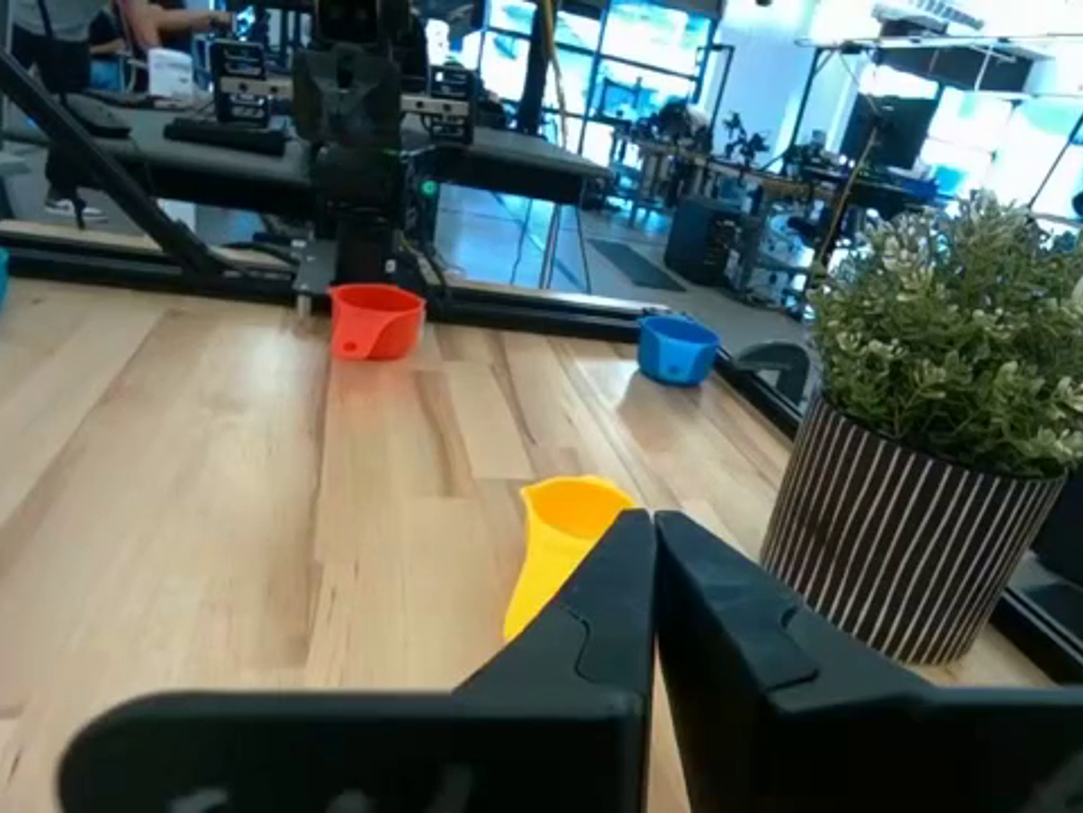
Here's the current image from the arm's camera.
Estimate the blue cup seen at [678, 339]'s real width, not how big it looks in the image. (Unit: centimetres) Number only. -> 7
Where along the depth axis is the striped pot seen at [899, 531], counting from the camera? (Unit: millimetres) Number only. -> 362
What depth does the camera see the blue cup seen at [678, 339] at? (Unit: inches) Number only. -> 29
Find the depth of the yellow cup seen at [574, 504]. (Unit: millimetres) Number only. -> 420
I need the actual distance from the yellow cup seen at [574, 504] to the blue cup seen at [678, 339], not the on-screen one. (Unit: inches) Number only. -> 14
